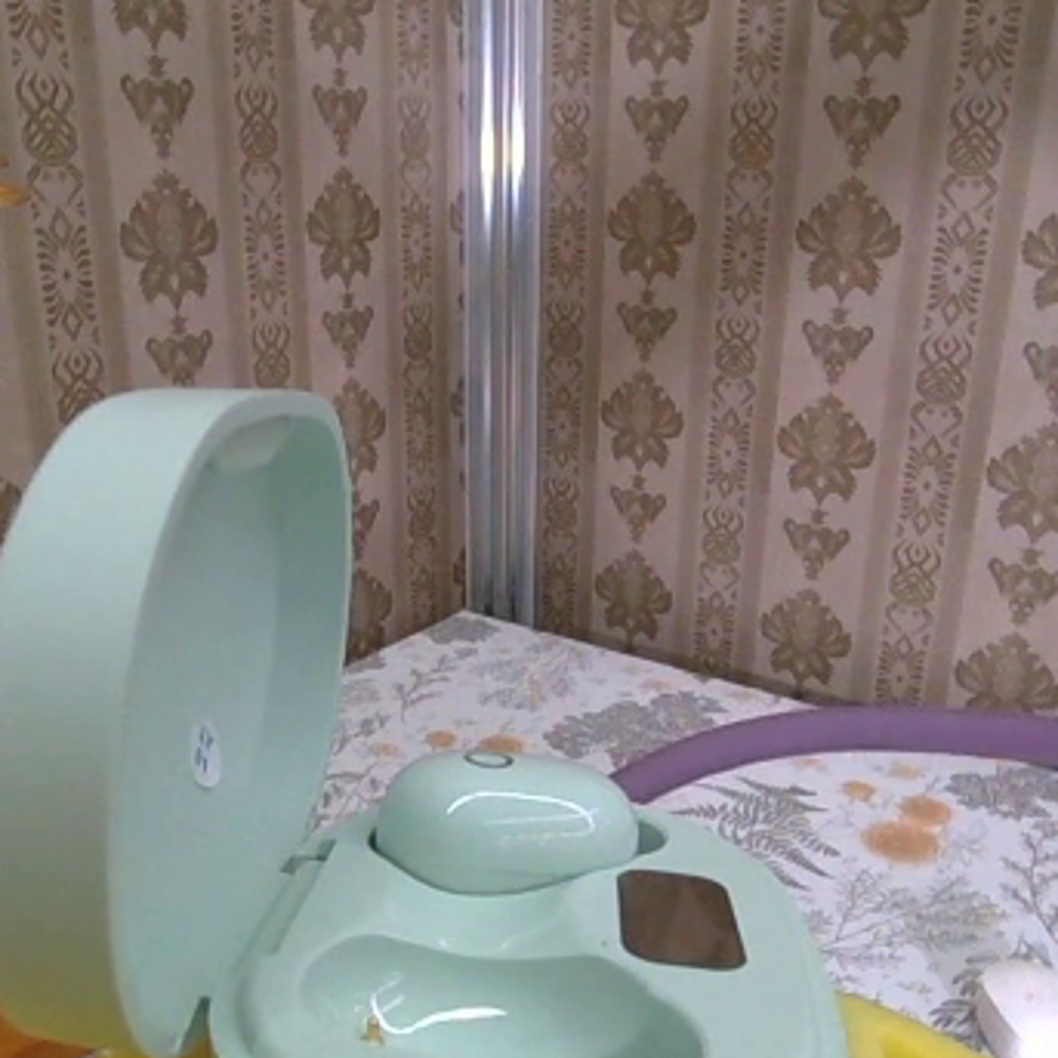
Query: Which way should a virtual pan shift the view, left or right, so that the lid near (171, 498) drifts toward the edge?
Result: right
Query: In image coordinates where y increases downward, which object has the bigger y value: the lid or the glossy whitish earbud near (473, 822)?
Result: the glossy whitish earbud
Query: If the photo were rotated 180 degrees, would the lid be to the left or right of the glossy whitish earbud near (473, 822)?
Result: right
